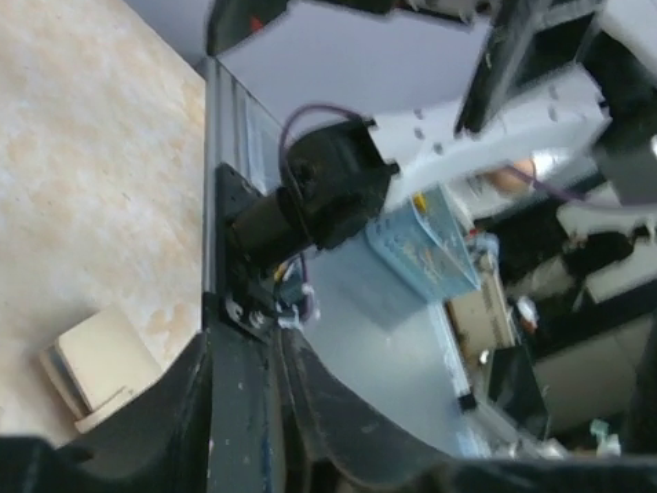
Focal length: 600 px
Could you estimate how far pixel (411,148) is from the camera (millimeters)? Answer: Close to 489 mm.
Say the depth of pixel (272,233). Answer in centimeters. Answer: The depth is 51.3 cm.
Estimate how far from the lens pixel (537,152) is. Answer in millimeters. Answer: 519 mm.
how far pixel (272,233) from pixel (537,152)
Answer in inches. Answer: Best guess: 9.0 in.
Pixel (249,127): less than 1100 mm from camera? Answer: Yes.
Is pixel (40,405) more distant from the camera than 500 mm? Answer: No.
